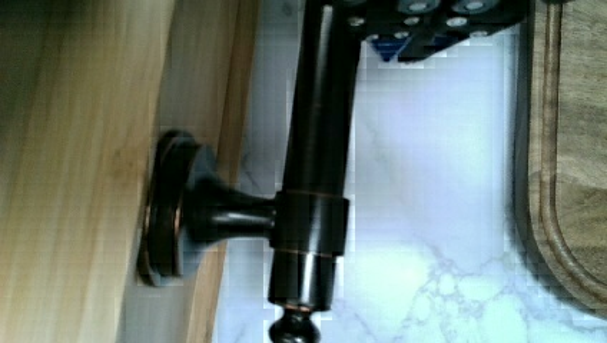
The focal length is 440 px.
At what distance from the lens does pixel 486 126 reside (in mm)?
253

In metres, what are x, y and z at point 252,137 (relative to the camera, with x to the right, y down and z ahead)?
(-0.032, -0.016, 0.242)

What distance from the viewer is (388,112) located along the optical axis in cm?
25.4

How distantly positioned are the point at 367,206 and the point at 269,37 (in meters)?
0.11

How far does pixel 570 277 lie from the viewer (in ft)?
0.77

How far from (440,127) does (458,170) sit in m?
0.03

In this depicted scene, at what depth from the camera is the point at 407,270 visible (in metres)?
0.24

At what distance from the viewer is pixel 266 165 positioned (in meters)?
0.24

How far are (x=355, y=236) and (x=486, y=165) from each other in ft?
0.28

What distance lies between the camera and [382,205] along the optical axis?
24.7 cm

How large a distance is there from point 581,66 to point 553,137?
0.148 feet

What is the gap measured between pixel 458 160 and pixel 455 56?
0.06m

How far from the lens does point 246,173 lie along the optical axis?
239 millimetres

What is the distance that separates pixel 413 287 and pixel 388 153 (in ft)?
0.25

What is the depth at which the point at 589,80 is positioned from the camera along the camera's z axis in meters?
0.25

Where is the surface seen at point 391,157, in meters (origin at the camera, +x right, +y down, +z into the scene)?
(0.046, -0.005, 0.250)

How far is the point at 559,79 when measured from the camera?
0.799ft

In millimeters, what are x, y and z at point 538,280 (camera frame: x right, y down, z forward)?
(125, 63, 244)
